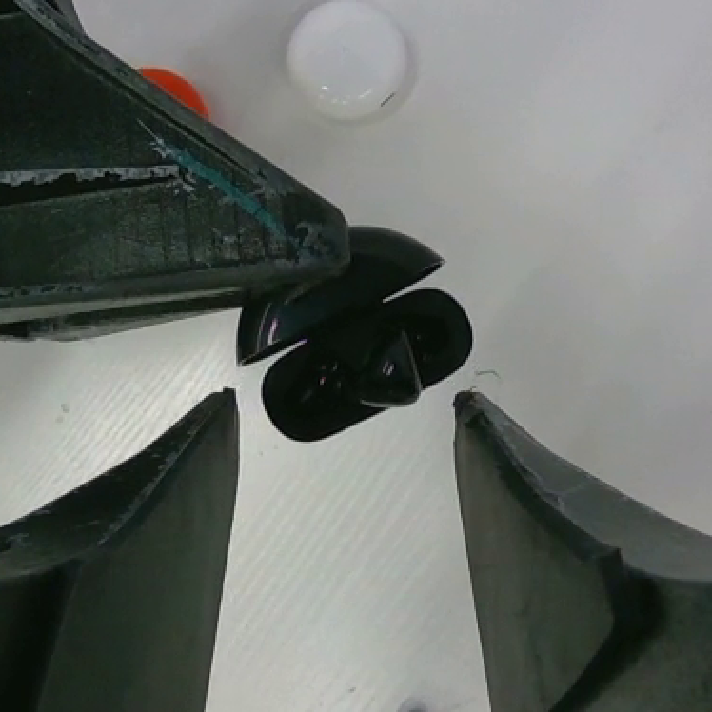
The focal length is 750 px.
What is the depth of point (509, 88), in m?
0.311
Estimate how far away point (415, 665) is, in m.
0.293
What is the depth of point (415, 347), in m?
0.156
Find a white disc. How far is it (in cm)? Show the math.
Position in the image: (345, 48)
Opposite edges: (305, 16), (391, 102)
Span in the image = sqrt((391 - 305)^2 + (102 - 16)^2) = 122 px
Real span: about 5.0 cm
Depth = focal length * real span / span in the image = 750 * 5.0 / 122 = 30.7 cm
